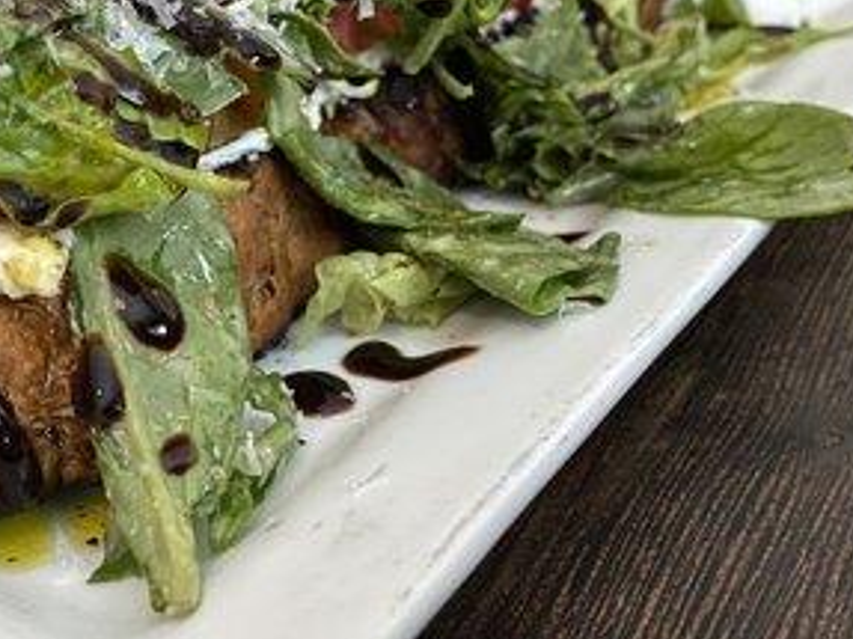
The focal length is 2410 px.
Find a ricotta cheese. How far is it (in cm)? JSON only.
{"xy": [7, 263], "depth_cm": 33.5}
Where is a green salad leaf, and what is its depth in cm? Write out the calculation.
Position in the image: (179, 396)
Edges: (164, 206), (194, 607)
Size in the image = sqrt((194 - 164)**2 + (607 - 206)**2) = 402 px
True size ~ 5.6 cm
Distance from the camera = focal length * true size / size in the image = 2410 * 5.6 / 402 = 33.6 cm
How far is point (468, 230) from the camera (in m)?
0.39
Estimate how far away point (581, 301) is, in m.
0.37
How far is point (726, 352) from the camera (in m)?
0.38
